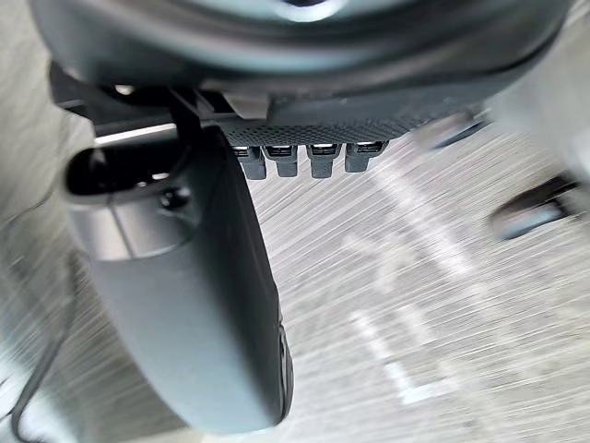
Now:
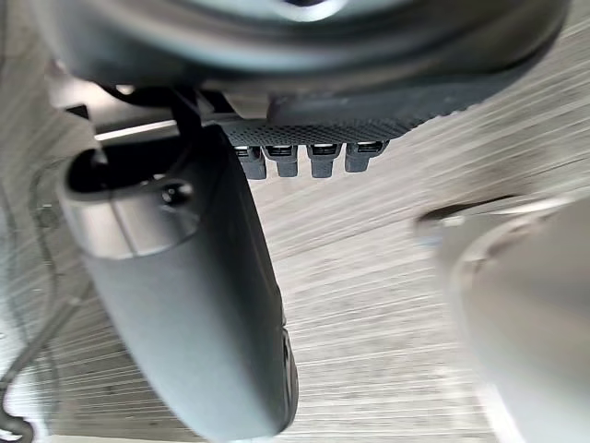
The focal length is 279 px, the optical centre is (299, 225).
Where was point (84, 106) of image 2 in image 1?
on the gripper
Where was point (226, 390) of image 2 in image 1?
on the gripper
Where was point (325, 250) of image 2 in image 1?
hidden
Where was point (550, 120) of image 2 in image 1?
hidden
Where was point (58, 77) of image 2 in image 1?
on the gripper
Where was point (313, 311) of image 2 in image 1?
hidden
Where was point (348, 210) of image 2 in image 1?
hidden
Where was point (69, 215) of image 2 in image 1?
on the gripper
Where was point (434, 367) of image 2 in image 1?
[344, 312]
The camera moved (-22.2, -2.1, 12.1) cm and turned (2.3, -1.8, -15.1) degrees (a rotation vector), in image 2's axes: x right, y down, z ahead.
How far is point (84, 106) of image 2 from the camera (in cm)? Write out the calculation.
In image 1: it moves with the camera, so can't triangulate
Depth by eye ≈ 4.9 cm
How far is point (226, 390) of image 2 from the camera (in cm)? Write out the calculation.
In image 1: it moves with the camera, so can't triangulate
Depth by eye ≈ 6.7 cm
